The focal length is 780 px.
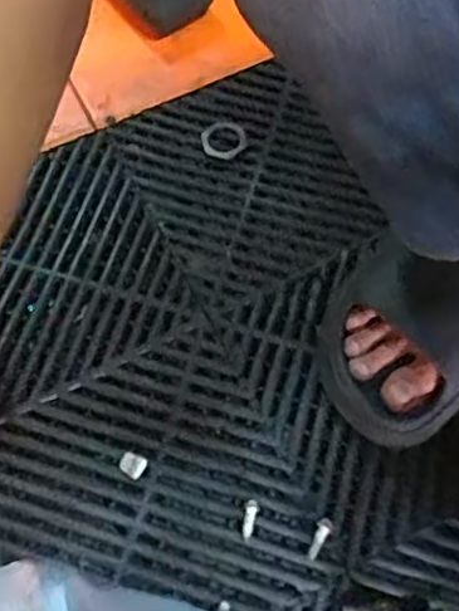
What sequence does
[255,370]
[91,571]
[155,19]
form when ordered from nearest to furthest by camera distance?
[91,571], [255,370], [155,19]

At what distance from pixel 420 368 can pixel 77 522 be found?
0.259 meters

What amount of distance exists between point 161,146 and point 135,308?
156 millimetres

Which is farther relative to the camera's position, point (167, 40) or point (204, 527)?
point (167, 40)

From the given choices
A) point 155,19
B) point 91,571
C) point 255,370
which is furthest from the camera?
point 155,19

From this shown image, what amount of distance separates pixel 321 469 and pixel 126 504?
0.138 meters

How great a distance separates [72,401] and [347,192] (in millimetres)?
282

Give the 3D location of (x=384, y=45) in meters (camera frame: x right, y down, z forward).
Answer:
(0.053, -0.088, 0.259)

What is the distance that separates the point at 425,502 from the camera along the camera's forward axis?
55.6 cm

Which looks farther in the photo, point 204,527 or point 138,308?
point 138,308

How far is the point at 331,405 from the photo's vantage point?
582 mm

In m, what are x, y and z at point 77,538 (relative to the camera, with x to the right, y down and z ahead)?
(-0.103, 0.157, 0.543)

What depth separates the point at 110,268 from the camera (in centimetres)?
62.4

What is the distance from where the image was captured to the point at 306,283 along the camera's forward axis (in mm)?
623

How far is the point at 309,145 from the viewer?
677mm

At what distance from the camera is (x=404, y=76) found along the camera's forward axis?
28.1 centimetres

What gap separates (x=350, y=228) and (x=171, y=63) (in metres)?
0.228

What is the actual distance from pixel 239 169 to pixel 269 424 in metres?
0.222

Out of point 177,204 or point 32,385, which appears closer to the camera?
point 32,385

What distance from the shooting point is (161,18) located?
691 millimetres

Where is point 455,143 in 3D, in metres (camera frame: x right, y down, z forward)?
(0.101, -0.072, 0.347)

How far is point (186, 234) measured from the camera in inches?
25.08

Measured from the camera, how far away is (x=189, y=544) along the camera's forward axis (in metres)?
0.547
